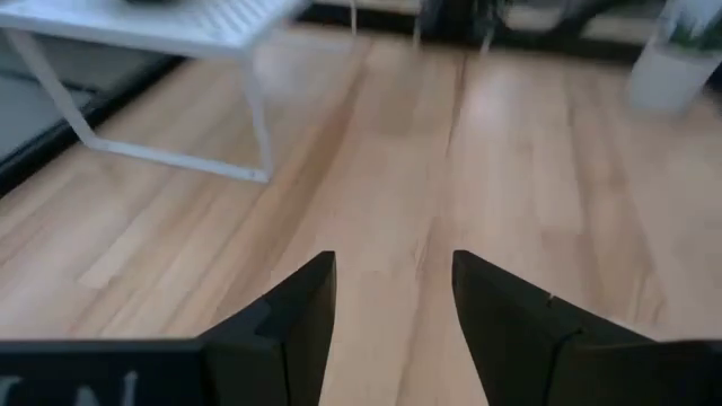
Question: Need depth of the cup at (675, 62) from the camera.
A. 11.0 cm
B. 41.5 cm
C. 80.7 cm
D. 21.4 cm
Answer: B. 41.5 cm

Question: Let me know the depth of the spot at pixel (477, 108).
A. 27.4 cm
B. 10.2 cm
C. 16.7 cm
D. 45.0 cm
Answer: D. 45.0 cm

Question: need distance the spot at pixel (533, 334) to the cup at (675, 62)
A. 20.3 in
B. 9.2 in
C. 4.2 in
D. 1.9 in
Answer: A. 20.3 in

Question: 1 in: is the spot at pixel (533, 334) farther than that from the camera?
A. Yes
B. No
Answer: A. Yes

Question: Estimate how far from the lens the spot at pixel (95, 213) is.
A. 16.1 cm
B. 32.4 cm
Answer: B. 32.4 cm

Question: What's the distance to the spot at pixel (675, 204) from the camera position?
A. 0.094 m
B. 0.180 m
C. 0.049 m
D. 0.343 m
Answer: D. 0.343 m

